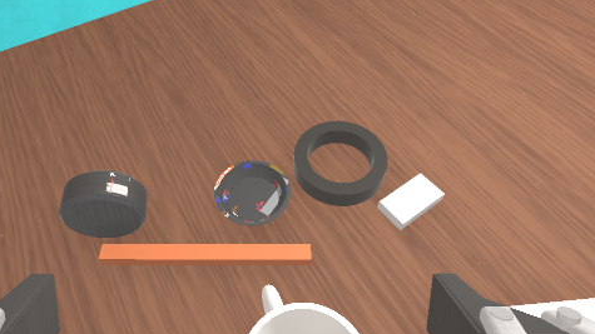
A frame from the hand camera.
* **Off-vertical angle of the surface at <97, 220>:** 0 degrees
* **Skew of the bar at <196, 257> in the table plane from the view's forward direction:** 85 degrees
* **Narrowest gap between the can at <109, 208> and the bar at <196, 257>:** 1.2 cm
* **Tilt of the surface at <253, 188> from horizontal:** 0 degrees
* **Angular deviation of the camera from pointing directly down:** 36 degrees
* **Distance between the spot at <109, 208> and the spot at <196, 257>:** 10.0 cm
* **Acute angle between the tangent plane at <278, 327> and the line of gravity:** 2 degrees
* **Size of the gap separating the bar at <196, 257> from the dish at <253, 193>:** 2.0 cm
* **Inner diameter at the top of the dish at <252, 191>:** 7.7 cm
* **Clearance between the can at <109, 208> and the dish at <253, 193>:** 7.2 cm
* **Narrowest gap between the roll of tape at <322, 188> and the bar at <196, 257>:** 6.0 cm
